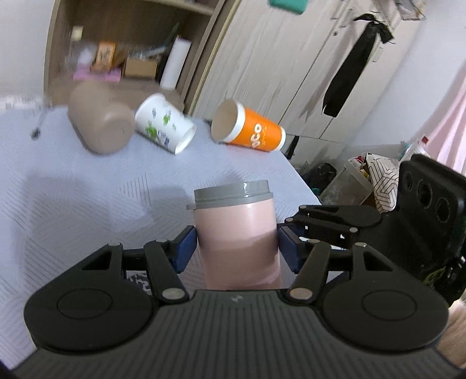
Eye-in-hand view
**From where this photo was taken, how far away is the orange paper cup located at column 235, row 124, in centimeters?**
35.5 cm.

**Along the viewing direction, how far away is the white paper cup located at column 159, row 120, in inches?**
11.4 in.

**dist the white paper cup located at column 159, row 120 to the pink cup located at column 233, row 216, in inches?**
8.6 in.

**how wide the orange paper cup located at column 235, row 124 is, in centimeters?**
6.9 cm.

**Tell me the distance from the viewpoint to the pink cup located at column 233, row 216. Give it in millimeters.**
133 mm.

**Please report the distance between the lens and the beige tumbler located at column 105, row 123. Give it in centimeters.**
22.0 cm.

